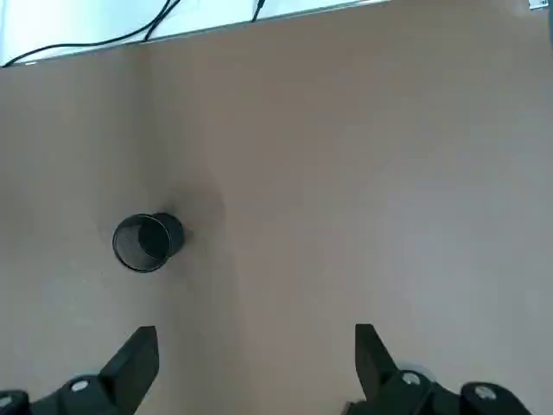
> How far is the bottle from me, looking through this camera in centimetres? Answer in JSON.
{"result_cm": null}
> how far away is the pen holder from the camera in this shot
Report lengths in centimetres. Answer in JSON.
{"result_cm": 59.3}
